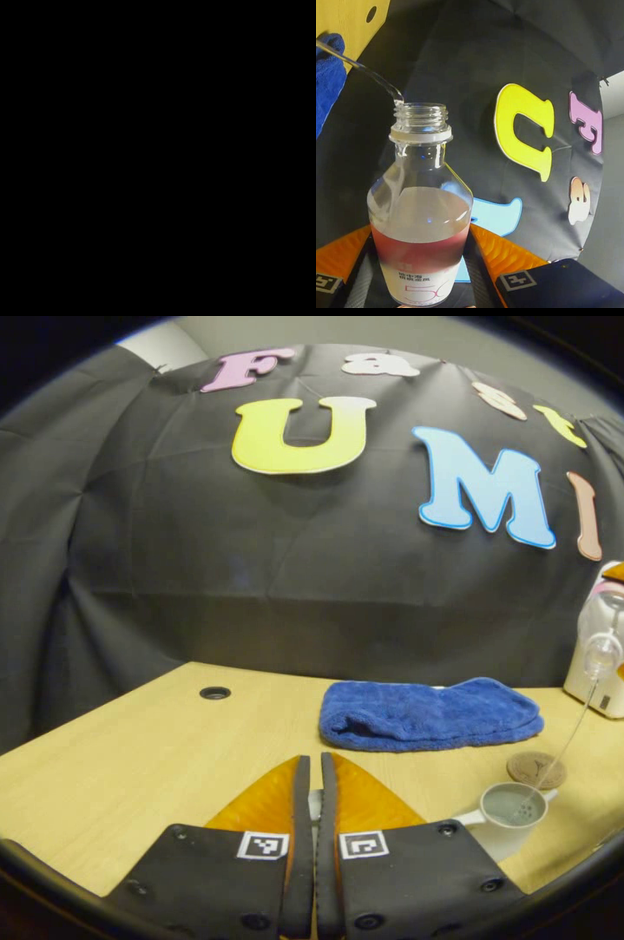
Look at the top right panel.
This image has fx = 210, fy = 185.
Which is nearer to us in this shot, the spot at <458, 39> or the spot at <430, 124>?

spot at <430, 124>

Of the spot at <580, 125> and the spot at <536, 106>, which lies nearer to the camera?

spot at <536, 106>

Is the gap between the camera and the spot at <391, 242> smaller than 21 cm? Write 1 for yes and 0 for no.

1

